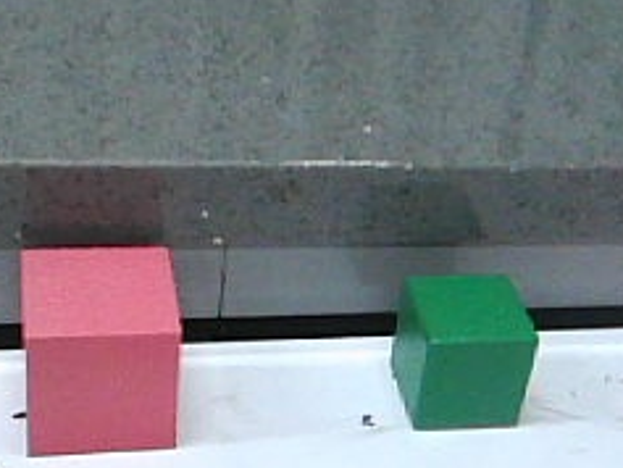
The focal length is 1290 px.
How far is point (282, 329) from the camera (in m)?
0.606
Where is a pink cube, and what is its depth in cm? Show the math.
Position in the image: (98, 308)
Edge pixels: (97, 248), (108, 451)
Size in the image = √((108 − 97)² + (451 − 248)²) = 203 px
True size ≈ 8.3 cm
Depth = focal length × true size / size in the image = 1290 × 8.3 / 203 = 52.7 cm
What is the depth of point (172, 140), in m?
0.550
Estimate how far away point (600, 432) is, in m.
0.571
